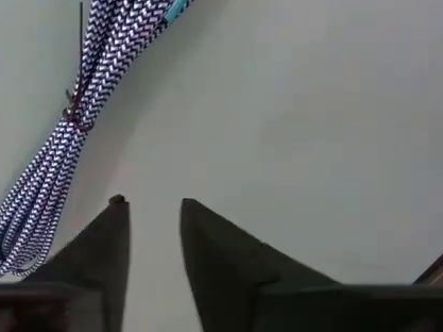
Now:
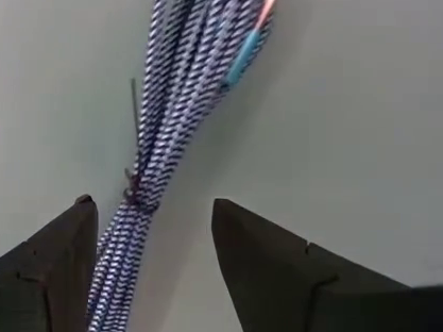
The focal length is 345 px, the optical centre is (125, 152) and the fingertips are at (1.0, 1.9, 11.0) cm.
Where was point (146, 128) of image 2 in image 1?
[89, 52]
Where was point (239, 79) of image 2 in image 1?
[176, 18]
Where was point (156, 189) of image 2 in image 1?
[93, 109]
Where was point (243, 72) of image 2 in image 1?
[181, 12]
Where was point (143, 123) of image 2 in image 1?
[87, 48]
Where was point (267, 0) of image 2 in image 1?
out of view
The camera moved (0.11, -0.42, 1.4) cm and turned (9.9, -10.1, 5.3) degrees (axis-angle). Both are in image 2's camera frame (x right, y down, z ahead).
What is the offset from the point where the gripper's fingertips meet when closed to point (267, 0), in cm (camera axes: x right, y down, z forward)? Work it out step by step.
Match in image 1: out of view, so can't triangulate
Estimated depth ≈ 10.1 cm
Right of the camera = (x − centre x) × depth ÷ focal length = (267 − 125) × 10.1 ÷ 345 = 4.2 cm
Down from the camera = (y − centre y) × depth ÷ focal length = (0 − 152) × 10.1 ÷ 345 = -4.4 cm
From the fingertips = (right, down, depth) − fingertips = (4.2, -4.4, 10.1) − (1.0, 1.9, 11.0) = (3.2, -6.3, -0.9) cm
Would the fingertips close on that exact spot? no
